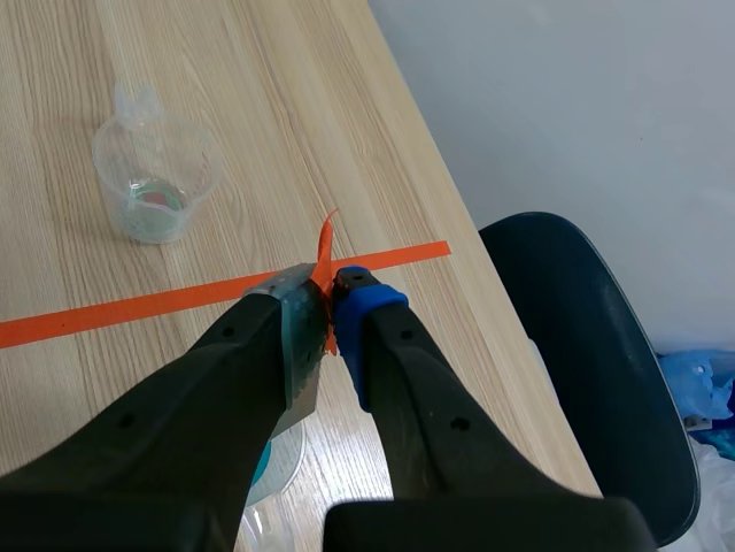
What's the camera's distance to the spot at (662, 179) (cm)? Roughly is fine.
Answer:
102
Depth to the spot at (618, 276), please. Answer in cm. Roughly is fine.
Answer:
135
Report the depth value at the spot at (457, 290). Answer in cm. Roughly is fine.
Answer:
55
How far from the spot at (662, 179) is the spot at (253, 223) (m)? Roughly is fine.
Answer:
0.98
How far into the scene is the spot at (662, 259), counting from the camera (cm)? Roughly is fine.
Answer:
124
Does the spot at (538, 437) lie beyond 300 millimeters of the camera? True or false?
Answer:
True.
